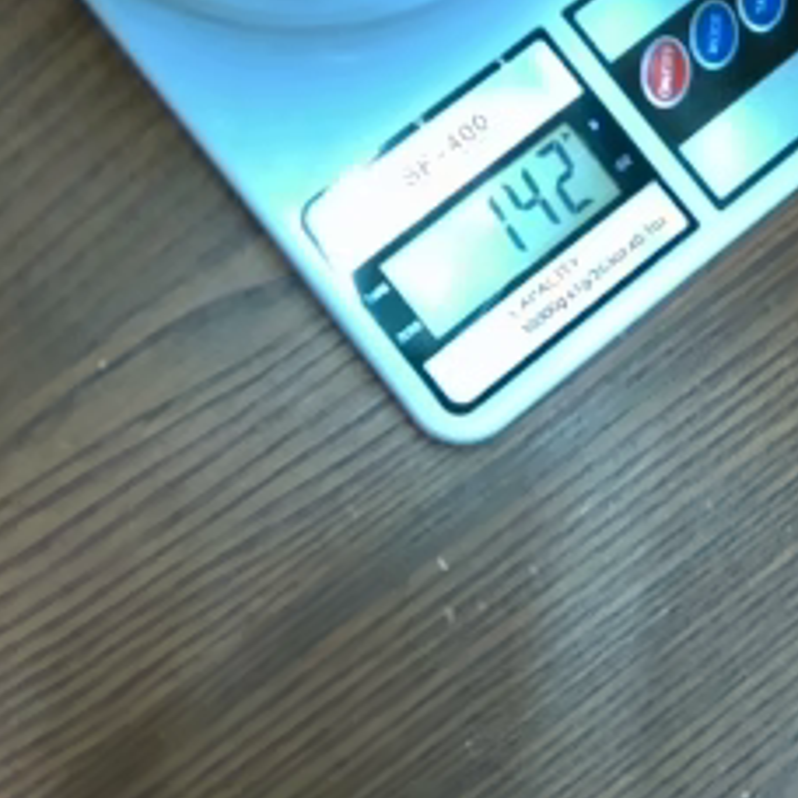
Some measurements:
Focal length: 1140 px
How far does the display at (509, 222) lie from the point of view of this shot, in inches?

Maybe 9.6 in.

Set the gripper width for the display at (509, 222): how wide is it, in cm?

The display at (509, 222): about 2.1 cm.

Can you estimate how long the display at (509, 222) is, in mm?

It's about 51 mm long.

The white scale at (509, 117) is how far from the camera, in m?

Estimated at 0.246 m.

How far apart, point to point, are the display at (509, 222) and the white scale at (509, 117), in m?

About 0.023 m.

